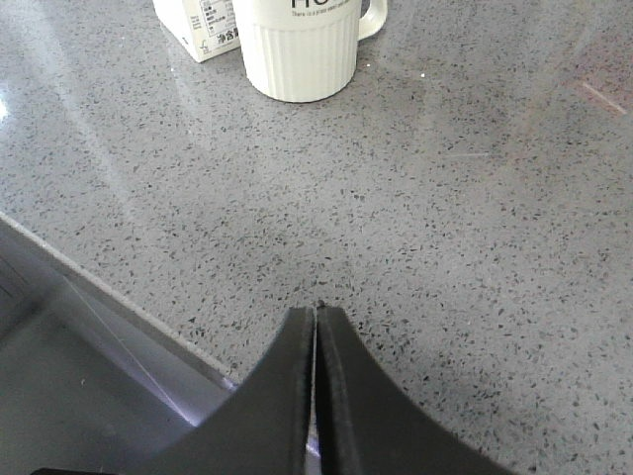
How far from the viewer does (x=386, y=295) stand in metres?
0.24

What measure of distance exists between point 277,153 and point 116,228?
10.1 cm

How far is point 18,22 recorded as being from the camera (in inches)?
15.05

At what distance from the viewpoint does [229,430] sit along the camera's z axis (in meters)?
0.07

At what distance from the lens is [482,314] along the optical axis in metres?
0.23

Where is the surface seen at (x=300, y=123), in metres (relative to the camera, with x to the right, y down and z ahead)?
(-0.008, -0.066, 0.311)

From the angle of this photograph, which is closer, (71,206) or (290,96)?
(71,206)

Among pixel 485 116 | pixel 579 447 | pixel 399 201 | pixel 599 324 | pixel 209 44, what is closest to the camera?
pixel 579 447

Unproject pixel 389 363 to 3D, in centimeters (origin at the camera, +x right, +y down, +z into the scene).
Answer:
(3.4, 6.1, 21.7)

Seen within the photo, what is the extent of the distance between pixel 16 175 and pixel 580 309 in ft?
1.04

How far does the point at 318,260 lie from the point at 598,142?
188 millimetres

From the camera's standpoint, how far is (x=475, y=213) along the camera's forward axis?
0.27 metres

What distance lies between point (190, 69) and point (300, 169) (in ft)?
0.41

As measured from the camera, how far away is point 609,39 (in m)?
0.36

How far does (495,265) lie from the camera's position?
246mm

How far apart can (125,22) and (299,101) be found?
0.557ft

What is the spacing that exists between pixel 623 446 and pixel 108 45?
1.292 ft

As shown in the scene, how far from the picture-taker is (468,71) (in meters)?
0.34

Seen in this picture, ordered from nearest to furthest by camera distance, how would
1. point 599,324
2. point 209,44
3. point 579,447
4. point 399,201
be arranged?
point 579,447 < point 599,324 < point 399,201 < point 209,44

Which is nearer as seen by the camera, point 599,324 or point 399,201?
point 599,324

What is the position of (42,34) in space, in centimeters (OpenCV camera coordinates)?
(-20.7, -14.6, 37.5)

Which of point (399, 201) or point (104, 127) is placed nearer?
point (399, 201)

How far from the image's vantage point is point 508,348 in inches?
8.66
